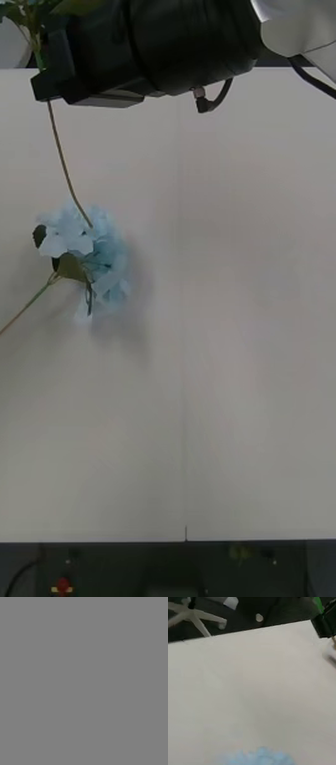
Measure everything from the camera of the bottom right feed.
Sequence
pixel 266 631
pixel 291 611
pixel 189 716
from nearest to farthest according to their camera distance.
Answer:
pixel 189 716 < pixel 266 631 < pixel 291 611

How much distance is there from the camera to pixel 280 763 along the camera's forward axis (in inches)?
11.79

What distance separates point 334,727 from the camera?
1.934 feet

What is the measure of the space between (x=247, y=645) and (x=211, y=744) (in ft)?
1.12

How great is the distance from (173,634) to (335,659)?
1248mm

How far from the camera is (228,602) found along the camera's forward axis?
233.4 cm

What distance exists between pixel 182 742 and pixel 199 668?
182 millimetres

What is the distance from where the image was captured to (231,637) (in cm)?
69.1

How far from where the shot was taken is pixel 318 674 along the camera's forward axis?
74.1 centimetres

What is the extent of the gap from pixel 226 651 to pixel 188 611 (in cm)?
127.9

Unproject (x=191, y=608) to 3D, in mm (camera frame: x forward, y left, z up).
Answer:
(1791, 453, 547)

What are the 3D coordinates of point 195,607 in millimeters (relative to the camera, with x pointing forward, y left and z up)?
(2120, 499, 659)

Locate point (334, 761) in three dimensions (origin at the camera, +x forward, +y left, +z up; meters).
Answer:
(0.515, -0.171, -0.164)

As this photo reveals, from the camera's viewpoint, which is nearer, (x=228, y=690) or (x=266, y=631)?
(x=228, y=690)

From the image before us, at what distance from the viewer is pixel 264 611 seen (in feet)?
8.76

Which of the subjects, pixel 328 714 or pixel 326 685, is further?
pixel 326 685

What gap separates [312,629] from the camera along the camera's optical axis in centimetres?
99.6

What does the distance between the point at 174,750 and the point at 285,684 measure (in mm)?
328

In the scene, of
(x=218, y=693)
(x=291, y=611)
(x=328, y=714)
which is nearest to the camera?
(x=218, y=693)

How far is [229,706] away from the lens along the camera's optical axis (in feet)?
1.65

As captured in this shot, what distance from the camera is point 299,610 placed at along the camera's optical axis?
10.512 ft

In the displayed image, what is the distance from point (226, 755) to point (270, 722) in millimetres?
128

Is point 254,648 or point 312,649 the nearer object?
point 254,648
